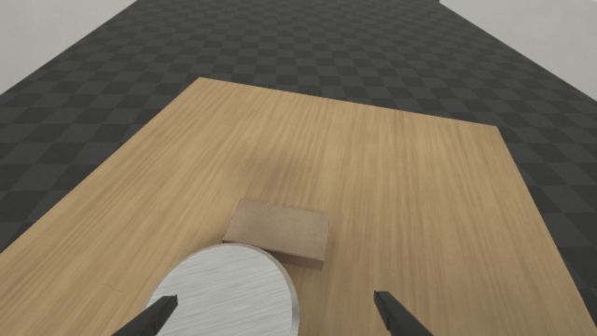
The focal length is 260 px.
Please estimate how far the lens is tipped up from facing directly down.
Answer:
approximately 45°
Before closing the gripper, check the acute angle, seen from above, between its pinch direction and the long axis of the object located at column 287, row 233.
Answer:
approximately 12°
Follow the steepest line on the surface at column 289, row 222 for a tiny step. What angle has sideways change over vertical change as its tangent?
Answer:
approximately 90°
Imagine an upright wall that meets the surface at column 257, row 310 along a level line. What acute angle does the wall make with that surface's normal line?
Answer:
approximately 0°
